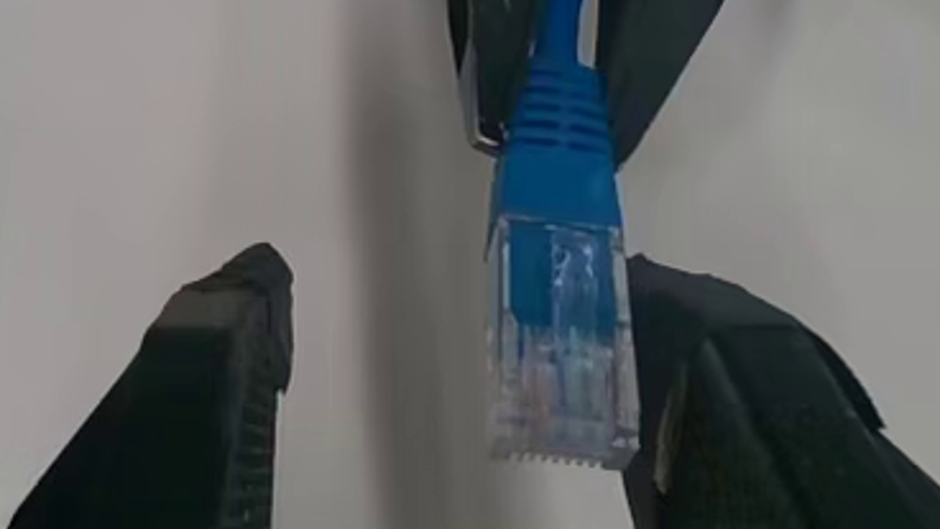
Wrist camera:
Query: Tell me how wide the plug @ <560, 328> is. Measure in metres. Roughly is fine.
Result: 0.01 metres
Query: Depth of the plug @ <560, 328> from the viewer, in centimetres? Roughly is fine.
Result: 8 centimetres
